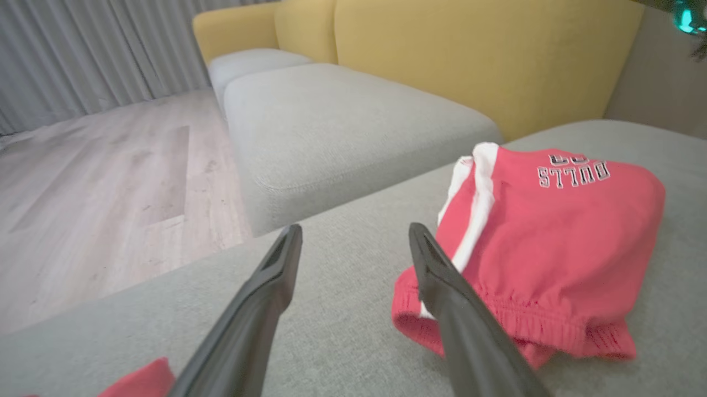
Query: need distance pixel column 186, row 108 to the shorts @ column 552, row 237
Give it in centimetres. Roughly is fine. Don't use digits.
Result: two hundred sixty-seven centimetres
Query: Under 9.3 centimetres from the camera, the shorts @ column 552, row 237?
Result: no
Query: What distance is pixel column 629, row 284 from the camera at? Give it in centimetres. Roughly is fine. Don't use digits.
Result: sixteen centimetres
